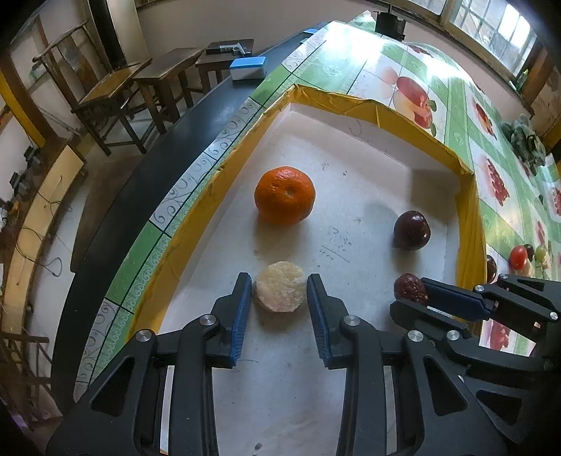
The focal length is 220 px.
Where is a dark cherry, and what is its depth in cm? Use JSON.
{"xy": [412, 230], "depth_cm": 13.0}
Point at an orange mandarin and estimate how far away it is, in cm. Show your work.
Location: (285, 195)
Edges: (254, 195), (315, 195)
Apparent size = 315 - 254 = 61 px
Real size: about 3.6 cm
Depth = focal length * real size / apparent size = 220 * 3.6 / 61 = 13.0 cm
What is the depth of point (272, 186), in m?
0.119
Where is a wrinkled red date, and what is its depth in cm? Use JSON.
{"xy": [410, 288], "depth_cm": 11.1}
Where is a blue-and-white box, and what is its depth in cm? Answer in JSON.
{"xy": [248, 68], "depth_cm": 20.0}
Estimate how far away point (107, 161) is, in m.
1.073
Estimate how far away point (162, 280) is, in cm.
9.5
